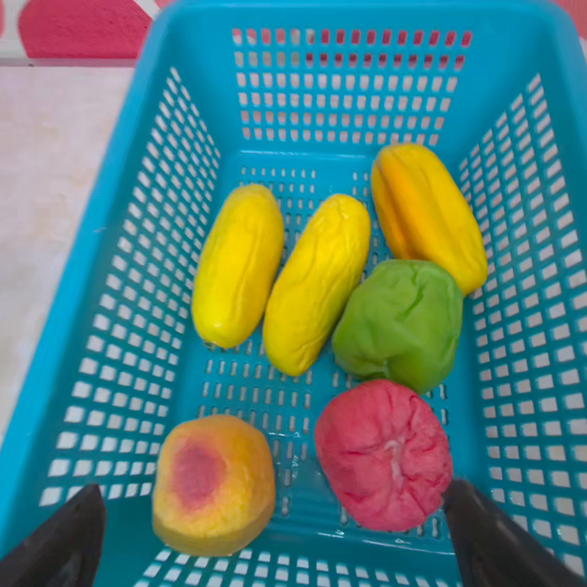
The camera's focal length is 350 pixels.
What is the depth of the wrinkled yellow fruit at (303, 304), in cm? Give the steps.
True size ~ 12.0 cm
Edge pixels: (272, 365), (359, 201)
Size in the image = sqrt((359 - 272)**2 + (365 - 201)**2) = 186 px
Depth = focal length * true size / size in the image = 350 * 12.0 / 186 = 22.6 cm
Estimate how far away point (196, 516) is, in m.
0.152
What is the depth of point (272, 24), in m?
0.243
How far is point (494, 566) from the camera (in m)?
0.081
